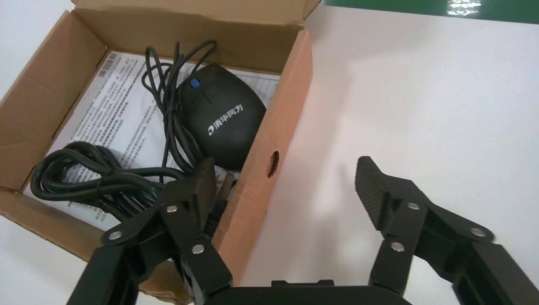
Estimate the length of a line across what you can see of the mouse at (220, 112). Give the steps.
Actual size ≈ 6.2 cm
Edge pixels: (198, 144), (243, 80)
Size in the image = √((243 − 198)² + (144 − 80)²) = 78 px
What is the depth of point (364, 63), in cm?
23.3
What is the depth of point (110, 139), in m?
0.268
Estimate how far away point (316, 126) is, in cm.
22.7
